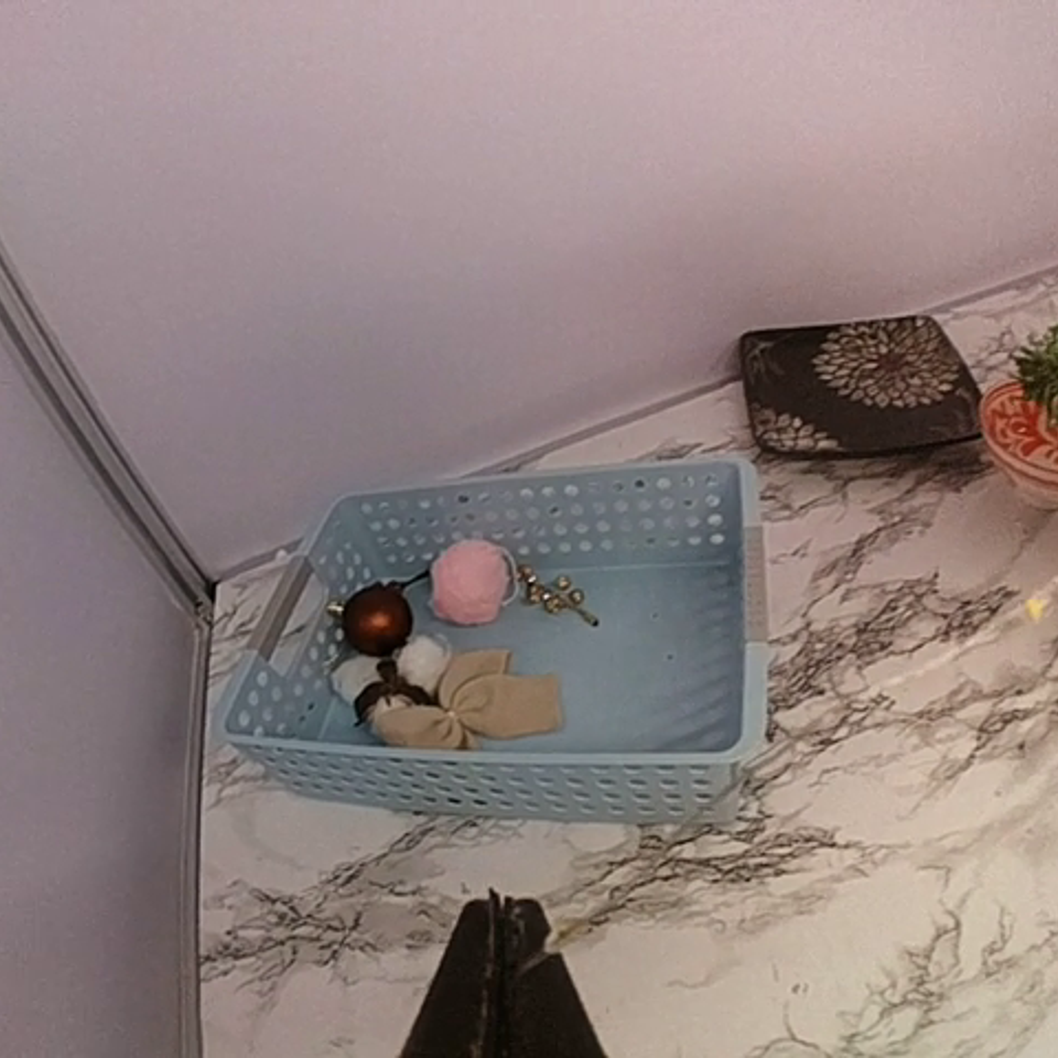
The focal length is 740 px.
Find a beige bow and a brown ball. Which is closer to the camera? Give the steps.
Beige bow: pixel (490, 704), depth ≈ 44.2 cm
Brown ball: pixel (378, 618), depth ≈ 48.7 cm
Comparison: 44.2 < 48.7
Closer: beige bow
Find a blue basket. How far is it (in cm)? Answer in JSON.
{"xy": [655, 538], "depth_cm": 48.5}
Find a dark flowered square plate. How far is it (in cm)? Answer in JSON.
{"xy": [871, 386], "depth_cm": 56.2}
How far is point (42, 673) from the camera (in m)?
0.41
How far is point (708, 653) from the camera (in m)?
0.43
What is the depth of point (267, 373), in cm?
58.0
